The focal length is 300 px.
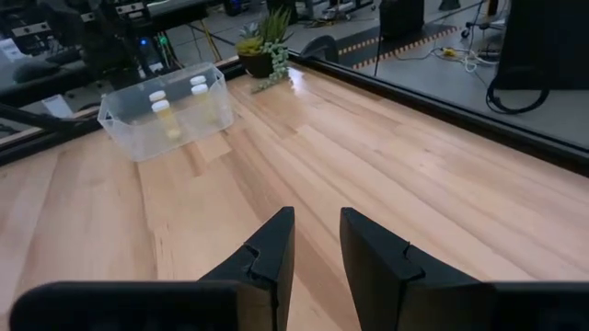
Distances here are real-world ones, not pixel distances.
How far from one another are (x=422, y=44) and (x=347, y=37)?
3.304 feet

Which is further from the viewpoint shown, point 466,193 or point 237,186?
point 237,186

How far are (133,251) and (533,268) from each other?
35.7 centimetres

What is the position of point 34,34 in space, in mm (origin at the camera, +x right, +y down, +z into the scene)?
(-355, -185, 411)

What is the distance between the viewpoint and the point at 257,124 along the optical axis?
1.624 ft

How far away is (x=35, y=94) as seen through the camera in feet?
2.82

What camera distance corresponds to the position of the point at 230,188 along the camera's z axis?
1.207 ft

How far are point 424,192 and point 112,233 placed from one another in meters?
0.35

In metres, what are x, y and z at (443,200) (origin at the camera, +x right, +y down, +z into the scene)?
(0.144, 0.031, 0.286)

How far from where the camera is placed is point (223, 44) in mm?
4029

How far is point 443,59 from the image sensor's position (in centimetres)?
256.6

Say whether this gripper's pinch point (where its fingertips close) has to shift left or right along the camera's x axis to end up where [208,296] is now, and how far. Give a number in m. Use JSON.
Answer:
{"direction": "left", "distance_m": 0.021}

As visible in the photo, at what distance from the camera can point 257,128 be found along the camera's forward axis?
48.3 centimetres

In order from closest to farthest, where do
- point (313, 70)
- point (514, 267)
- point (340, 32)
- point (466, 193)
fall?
point (514, 267), point (466, 193), point (313, 70), point (340, 32)

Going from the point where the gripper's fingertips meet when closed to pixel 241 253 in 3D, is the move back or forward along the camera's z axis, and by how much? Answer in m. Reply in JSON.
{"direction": "back", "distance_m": 0.038}

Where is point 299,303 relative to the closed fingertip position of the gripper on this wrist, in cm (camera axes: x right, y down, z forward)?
(-0.5, 8.7, 12.3)

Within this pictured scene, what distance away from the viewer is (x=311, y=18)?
13.948ft

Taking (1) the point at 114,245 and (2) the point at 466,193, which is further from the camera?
(1) the point at 114,245

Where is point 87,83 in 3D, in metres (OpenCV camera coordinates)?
(-0.640, -0.267, 0.932)

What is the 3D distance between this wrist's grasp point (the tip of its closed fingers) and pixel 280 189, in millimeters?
239

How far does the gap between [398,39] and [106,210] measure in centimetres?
343.7

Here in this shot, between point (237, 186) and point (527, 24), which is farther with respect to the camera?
point (527, 24)

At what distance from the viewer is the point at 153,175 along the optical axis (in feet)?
1.42

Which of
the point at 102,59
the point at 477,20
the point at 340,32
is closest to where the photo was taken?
the point at 102,59

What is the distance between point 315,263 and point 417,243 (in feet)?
0.29

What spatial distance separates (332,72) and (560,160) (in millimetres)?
396

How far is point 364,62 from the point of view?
9.292 feet
